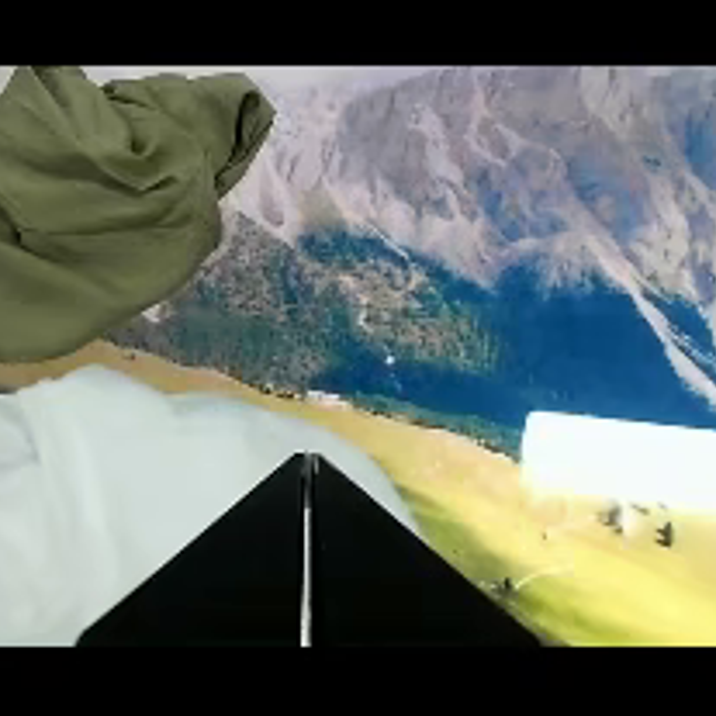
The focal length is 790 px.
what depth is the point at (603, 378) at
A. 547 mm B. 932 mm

A

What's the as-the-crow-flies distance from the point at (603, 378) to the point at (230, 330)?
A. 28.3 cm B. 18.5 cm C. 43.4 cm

A

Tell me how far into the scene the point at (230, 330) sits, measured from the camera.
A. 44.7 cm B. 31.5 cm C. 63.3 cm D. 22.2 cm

C

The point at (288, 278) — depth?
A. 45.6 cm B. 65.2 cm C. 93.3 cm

B

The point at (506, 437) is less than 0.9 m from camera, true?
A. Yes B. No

A

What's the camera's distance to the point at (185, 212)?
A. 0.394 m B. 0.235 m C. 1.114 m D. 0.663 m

D

